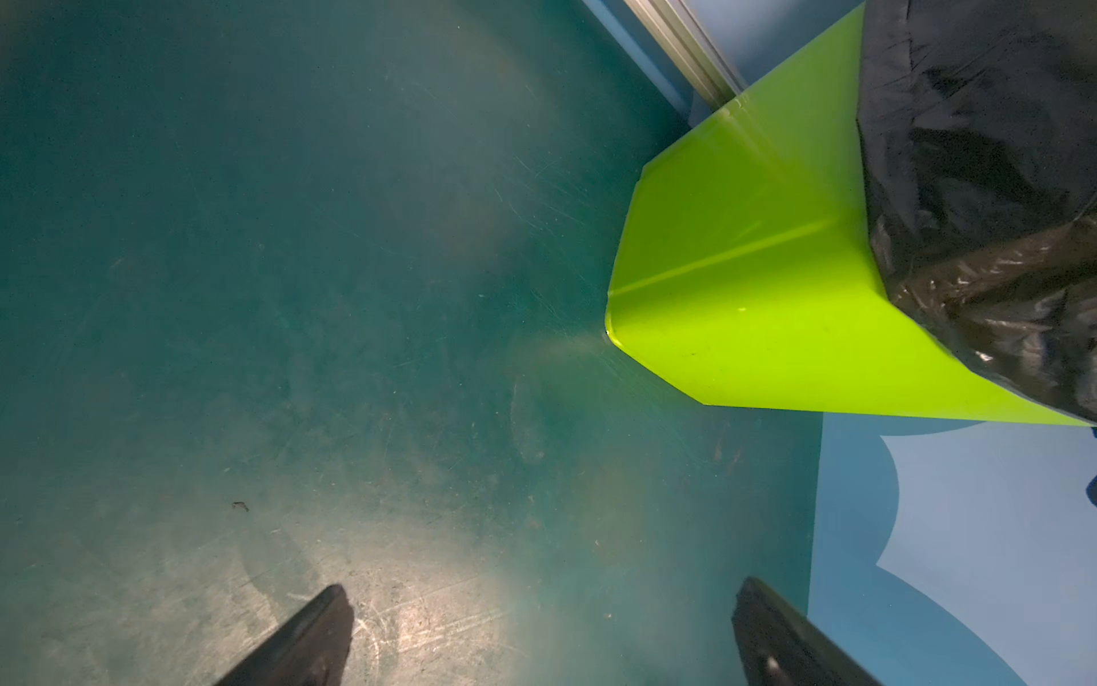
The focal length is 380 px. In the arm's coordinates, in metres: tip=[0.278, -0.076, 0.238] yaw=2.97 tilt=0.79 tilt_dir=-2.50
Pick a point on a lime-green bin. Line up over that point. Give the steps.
Lime-green bin: at (752, 308)
Spot straight below the gripper: (359, 469)
Error right in the image ≈ 0.233 m
Error up in the image ≈ 0.108 m
Image right, in the arm's axes = (cos(yaw), sin(yaw)) = (cos(2.97), sin(2.97)) = (-0.985, 0.171)
Image up, in the arm's axes = (-sin(yaw), cos(yaw)) = (-0.171, -0.985)
Move = error right · image right + error up · image up = 0.233 · (-0.985, 0.171) + 0.108 · (-0.171, -0.985) = (-0.248, -0.067) m
New position = tip + move = (0.278, -0.076) + (-0.248, -0.067) = (0.030, -0.143) m
Distance to move = √((-0.248)² + (-0.067)²) = 0.257 m
Already lined up (within 0.02 m)? 0.257 ≥ 0.02, so no
